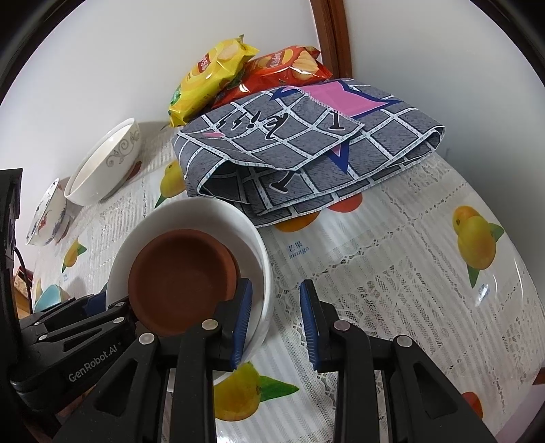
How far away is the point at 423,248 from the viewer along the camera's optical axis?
0.460 feet

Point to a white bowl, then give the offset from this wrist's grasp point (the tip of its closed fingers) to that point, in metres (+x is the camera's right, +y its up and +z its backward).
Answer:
(204, 215), offset (-0.049, 0.048, -0.004)

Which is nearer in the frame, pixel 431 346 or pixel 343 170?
pixel 431 346

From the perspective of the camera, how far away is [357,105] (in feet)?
0.629

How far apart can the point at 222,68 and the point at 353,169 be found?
0.806 ft

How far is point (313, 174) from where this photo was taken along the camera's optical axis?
0.173 m

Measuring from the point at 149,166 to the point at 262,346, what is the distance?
0.315m

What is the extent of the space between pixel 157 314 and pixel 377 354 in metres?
0.122

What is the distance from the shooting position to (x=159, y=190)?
0.797 feet

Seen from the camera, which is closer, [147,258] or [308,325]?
[308,325]

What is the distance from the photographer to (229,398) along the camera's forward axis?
0.376ft

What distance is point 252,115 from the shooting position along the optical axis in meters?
0.209

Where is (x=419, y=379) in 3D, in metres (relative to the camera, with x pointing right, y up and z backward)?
(0.050, -0.052, -0.047)

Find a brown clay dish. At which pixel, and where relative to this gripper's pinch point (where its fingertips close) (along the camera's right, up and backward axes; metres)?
(177, 273), offset (-0.066, 0.010, 0.004)

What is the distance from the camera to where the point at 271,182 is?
0.569ft

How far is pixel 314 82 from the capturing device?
0.789 feet

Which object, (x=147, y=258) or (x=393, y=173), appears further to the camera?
(x=393, y=173)

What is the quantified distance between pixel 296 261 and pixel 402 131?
0.157 meters

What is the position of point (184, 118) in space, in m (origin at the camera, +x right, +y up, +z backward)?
(-0.157, 0.193, -0.294)
